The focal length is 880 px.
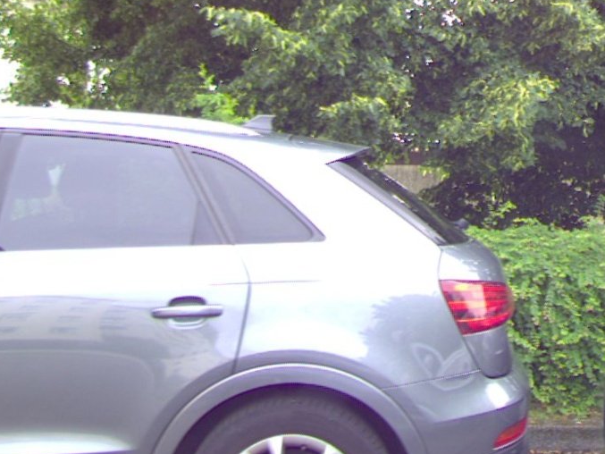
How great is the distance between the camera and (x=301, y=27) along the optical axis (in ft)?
20.1

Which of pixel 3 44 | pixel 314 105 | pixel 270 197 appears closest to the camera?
pixel 270 197

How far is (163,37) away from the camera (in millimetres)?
8542

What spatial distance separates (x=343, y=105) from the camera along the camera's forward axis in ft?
17.9

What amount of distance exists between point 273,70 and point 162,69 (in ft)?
9.17

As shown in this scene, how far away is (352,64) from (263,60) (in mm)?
591

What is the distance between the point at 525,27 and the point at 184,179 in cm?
399

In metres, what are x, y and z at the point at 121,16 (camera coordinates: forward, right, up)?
(10.77, -2.15, 2.45)

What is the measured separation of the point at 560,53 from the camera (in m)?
5.79

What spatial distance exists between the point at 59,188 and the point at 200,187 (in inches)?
47.7

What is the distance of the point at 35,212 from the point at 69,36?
29.3 ft

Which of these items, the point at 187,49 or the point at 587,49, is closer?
the point at 587,49

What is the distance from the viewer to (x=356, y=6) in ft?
18.2

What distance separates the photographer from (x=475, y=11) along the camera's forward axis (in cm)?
619

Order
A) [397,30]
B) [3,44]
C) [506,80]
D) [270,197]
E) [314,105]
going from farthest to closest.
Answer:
[3,44] → [397,30] → [314,105] → [506,80] → [270,197]

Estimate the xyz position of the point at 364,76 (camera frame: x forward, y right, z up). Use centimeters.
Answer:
(579, 41, 96)

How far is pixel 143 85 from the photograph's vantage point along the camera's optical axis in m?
8.50

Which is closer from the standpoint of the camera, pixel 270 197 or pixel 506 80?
pixel 270 197

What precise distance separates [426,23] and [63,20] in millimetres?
6500

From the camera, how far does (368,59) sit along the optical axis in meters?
5.85

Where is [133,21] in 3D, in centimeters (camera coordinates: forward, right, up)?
(1035, -193, 229)

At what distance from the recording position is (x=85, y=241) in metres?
3.92

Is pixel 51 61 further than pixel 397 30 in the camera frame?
Yes
